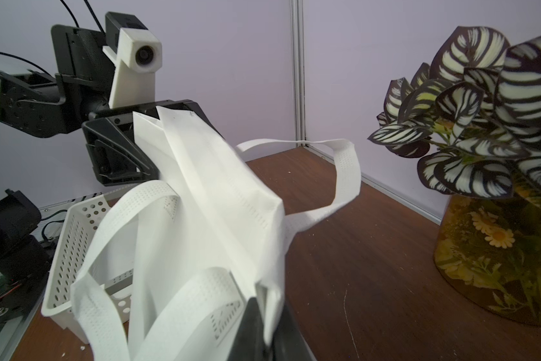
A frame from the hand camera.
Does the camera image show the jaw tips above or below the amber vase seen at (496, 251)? The jaw tips appear below the amber vase seen at (496, 251) in the camera image.
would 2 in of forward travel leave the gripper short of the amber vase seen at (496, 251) yes
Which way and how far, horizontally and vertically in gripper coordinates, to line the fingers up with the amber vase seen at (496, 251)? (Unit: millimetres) The gripper should go 271 mm right and 86 mm down.
